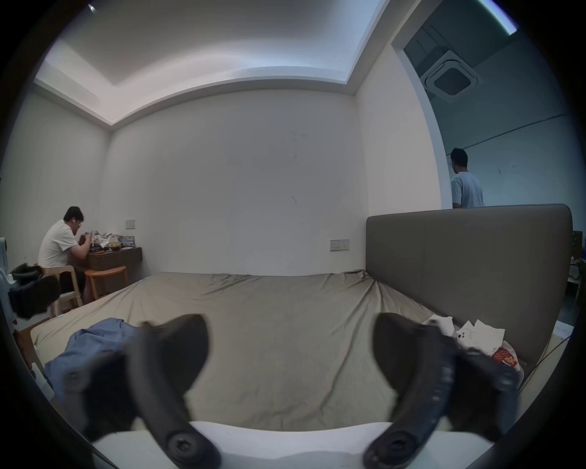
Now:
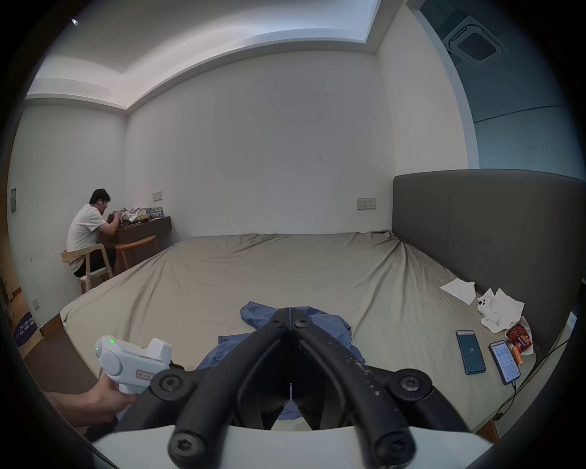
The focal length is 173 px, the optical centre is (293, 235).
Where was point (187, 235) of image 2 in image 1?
[158, 270]
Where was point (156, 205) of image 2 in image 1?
[128, 234]
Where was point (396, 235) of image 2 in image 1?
[370, 274]
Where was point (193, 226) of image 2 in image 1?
[164, 261]
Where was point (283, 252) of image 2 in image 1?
[256, 296]
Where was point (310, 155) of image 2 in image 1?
[285, 197]
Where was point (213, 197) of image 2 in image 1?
[186, 232]
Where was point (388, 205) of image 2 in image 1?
[361, 245]
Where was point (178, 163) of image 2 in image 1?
[154, 192]
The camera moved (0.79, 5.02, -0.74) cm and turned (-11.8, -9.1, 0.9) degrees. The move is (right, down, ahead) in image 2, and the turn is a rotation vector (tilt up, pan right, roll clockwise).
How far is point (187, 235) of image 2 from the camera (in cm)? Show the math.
Match in image 1: (158, 270)
Lens distortion: too large to triangulate
Depth by eye ≈ 164.1 cm
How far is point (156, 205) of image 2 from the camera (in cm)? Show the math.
Match in image 1: (128, 234)
Lens distortion: too large to triangulate
Depth by eye ≈ 159.2 cm
